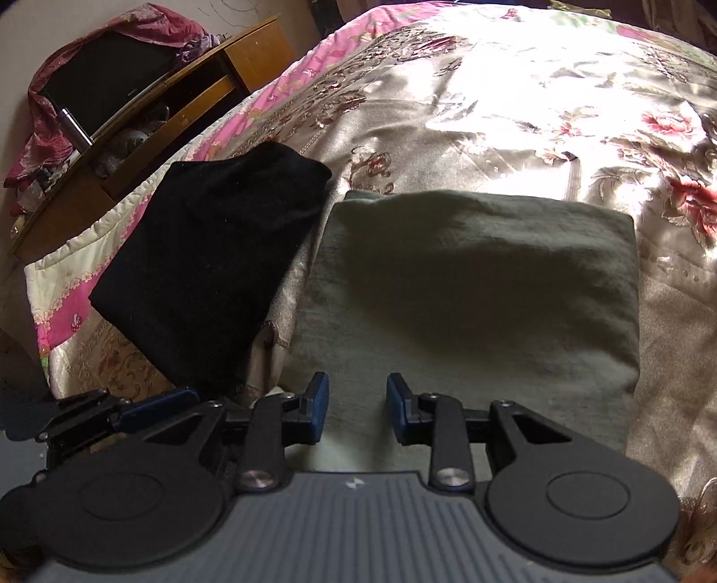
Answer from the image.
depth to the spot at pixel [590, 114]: 27.8 cm
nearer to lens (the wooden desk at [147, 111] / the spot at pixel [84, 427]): the spot at pixel [84, 427]
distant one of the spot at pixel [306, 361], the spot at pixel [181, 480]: the spot at pixel [306, 361]
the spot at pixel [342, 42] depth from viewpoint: 76.5 cm
